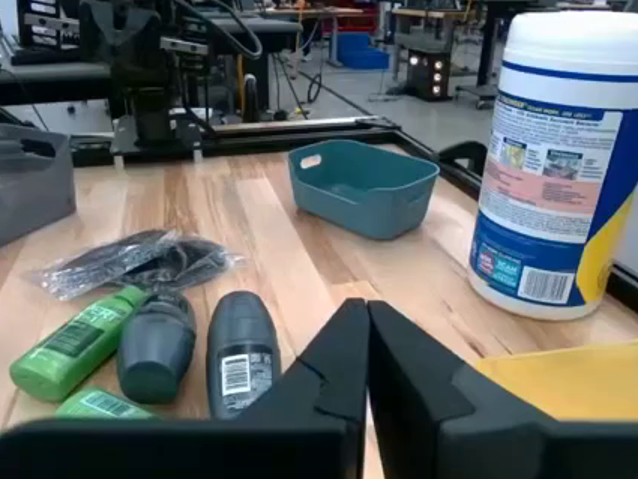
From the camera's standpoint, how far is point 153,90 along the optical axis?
66.2cm

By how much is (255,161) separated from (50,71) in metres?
0.596

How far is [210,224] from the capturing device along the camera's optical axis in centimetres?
51.8

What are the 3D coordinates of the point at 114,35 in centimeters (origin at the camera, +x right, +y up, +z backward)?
(-18.6, 18.6, -44.1)

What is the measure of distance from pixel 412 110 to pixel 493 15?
1242 millimetres

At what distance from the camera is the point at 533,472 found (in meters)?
0.038

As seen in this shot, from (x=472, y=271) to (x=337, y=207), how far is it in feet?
0.498

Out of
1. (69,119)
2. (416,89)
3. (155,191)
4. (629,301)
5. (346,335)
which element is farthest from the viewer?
(416,89)

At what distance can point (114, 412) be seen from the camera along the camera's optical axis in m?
0.254

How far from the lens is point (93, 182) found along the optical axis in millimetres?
626

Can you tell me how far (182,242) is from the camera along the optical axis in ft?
1.446

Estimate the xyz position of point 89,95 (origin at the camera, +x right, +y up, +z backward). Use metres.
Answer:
(-0.494, 0.310, -1.043)

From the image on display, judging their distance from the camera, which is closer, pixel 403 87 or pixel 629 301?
pixel 629 301

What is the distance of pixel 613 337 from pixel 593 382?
5.35 inches

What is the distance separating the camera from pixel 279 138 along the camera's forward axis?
2.443 feet

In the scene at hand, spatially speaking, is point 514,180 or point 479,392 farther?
point 514,180

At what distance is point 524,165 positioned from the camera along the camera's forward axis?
33.3cm

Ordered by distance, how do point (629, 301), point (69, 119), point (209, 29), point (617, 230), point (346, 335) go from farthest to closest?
1. point (69, 119)
2. point (209, 29)
3. point (629, 301)
4. point (617, 230)
5. point (346, 335)

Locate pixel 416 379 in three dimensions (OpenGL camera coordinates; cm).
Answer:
(1.4, -2.0, -6.9)

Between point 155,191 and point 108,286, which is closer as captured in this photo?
point 108,286

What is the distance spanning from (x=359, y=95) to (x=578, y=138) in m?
5.001

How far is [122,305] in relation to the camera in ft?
1.144

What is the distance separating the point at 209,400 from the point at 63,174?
353 mm
